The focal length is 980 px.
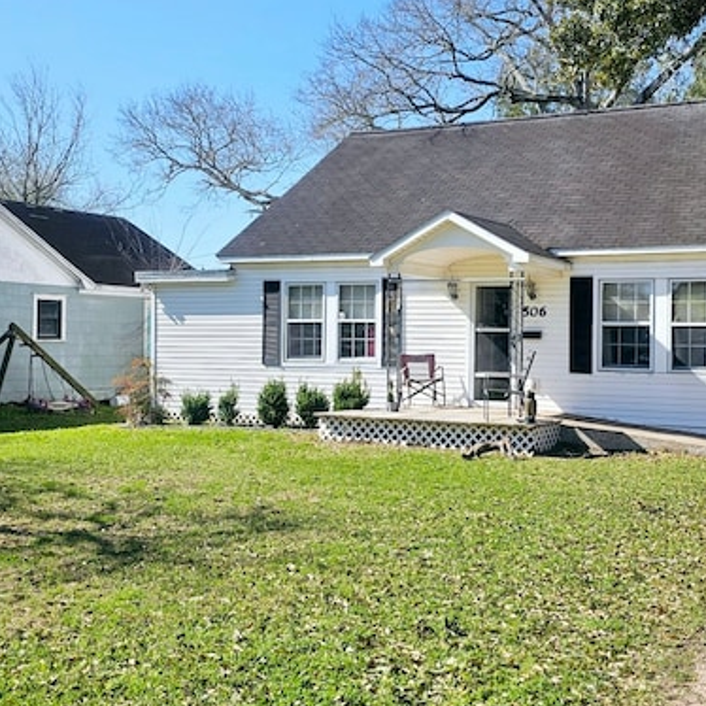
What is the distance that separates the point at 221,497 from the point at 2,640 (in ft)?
14.7

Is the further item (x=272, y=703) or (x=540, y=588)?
(x=540, y=588)

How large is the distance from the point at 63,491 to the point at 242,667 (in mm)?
5865

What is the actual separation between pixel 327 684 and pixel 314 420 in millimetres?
11536

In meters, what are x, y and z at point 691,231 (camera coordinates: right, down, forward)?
(4.96, -1.78, 13.96)

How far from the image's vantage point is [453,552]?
7.54 metres

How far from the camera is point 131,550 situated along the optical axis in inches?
308

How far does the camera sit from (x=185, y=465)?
40.8 feet

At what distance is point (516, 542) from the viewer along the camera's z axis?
25.7ft

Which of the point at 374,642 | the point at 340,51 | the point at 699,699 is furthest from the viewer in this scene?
the point at 340,51

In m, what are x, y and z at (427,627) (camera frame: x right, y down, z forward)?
(0.44, 1.58, 5.68)

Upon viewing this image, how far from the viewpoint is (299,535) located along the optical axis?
27.0ft

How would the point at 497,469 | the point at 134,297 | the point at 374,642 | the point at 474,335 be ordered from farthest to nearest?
the point at 134,297, the point at 474,335, the point at 497,469, the point at 374,642

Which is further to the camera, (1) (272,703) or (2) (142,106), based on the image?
(2) (142,106)

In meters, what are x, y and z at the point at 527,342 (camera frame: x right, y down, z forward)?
(2.75, -0.16, 15.24)

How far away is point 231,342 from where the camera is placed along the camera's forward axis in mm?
17791

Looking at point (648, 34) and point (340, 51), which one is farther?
point (340, 51)

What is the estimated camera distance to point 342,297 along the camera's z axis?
660 inches

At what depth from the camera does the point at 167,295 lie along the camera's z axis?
1848cm

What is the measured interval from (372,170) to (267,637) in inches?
569

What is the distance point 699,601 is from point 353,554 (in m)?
2.57

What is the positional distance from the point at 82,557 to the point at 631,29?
32.9ft

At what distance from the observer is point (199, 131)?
32.0 metres
